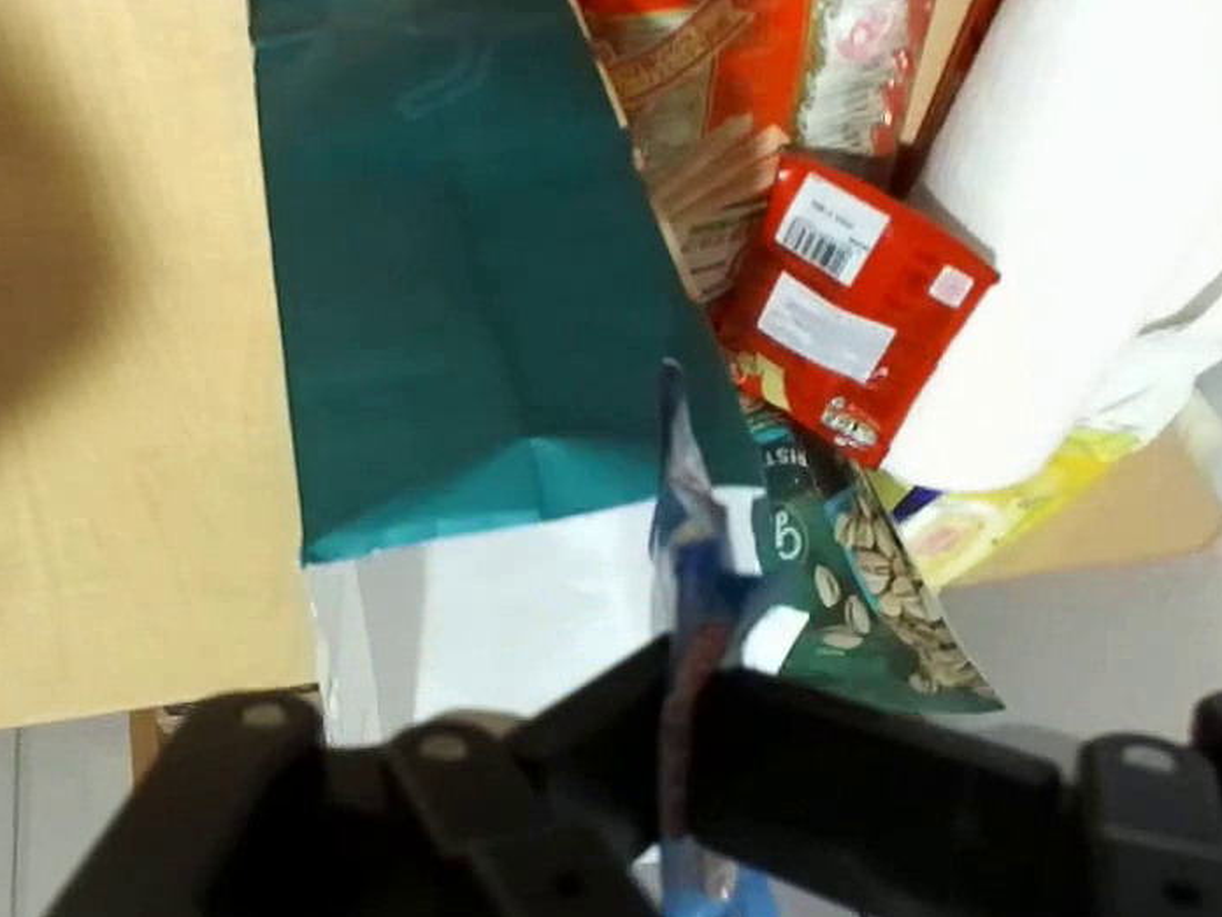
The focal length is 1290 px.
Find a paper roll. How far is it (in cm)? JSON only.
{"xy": [1166, 36], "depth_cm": 45.3}
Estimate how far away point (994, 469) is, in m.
0.641
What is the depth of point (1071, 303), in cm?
54.6
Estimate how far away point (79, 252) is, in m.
0.532
